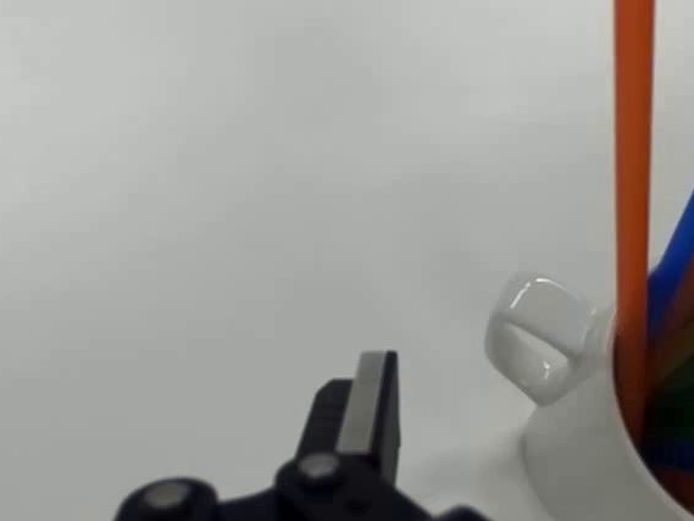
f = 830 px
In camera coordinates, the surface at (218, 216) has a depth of 34 centimetres.
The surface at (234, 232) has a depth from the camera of 34 centimetres.
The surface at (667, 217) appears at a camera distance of 37 centimetres.
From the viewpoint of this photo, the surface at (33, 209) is 33 centimetres away.
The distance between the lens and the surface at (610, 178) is 37 centimetres.
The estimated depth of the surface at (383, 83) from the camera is 37 centimetres.
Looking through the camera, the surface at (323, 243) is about 34 centimetres away.
